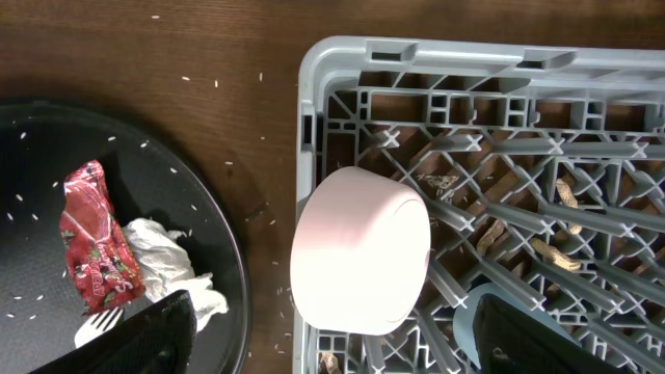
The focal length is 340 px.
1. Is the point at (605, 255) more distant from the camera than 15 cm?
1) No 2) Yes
2
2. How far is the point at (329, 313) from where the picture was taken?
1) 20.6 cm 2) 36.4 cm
1
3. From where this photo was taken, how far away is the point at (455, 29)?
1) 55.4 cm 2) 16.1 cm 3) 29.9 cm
3
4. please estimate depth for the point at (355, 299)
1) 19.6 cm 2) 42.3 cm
1
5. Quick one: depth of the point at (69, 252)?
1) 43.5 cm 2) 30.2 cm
2
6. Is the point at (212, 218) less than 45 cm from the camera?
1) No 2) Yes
2
